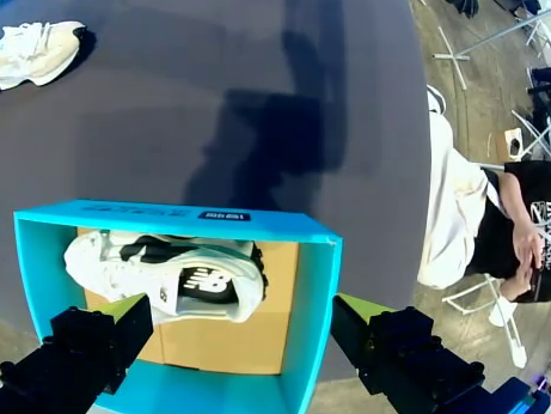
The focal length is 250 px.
Depth estimate for the surface at (276,68), please. 33 centimetres
Estimate how far the surface at (398,256) lies from the surface at (271,49) in the physical scene. 39 centimetres
The surface at (67,178) closer than 20 centimetres to the lens? Reply YES or NO. NO
The surface at (271,49) and the surface at (398,256): which is further from the camera? The surface at (398,256)
Estimate the real-world distance between the surface at (312,49) and the surface at (244,413). 57 centimetres
Measure the surface at (67,178) to the surface at (354,43), straight line. 53 centimetres
Please tell me the depth of the surface at (244,413) as seen from the camera. 29 centimetres
how far away is the surface at (312,49) from the camera in this shot 34 centimetres
